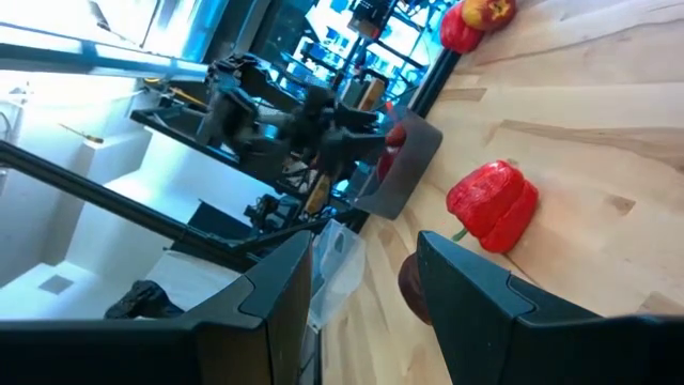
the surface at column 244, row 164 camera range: 1.5 feet
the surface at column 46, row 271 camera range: 12.0 feet
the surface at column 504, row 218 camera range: 1.0 feet
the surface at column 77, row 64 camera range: 9.2 feet
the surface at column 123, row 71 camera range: 10.7 feet
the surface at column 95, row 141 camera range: 11.4 feet
